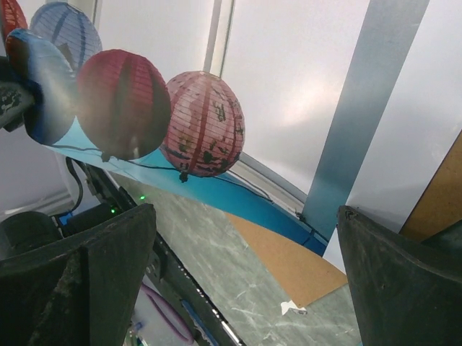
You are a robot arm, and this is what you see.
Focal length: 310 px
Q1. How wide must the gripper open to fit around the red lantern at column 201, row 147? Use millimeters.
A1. approximately 42 mm

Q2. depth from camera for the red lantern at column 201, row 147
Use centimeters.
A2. approximately 17.6 cm

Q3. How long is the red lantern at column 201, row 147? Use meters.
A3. approximately 0.059 m

